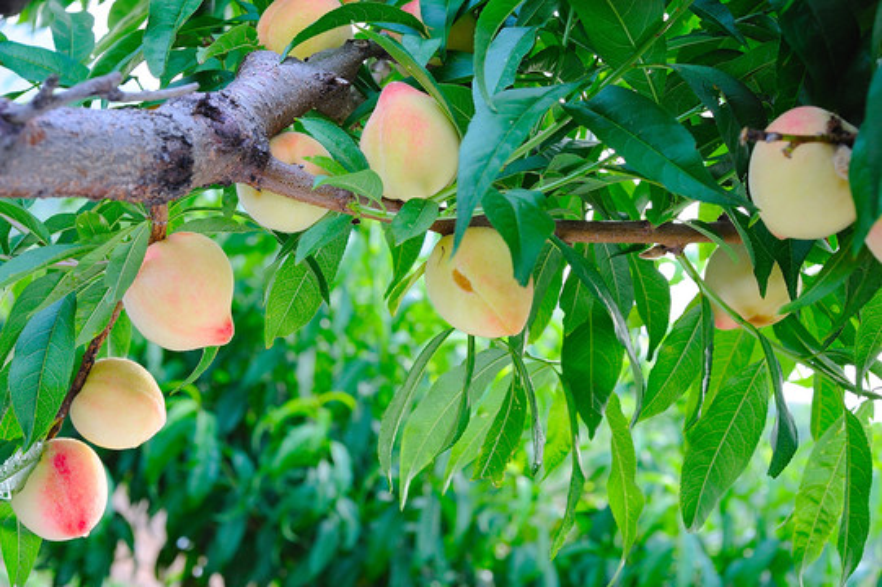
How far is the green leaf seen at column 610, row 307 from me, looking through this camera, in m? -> about 0.894 m
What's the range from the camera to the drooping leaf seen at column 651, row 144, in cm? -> about 78.4 cm
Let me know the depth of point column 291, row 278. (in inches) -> about 43.5 in
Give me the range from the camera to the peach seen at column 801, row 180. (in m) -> about 0.747 m
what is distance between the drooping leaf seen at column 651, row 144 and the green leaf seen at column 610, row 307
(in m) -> about 0.142 m
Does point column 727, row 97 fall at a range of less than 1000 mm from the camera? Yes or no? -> yes
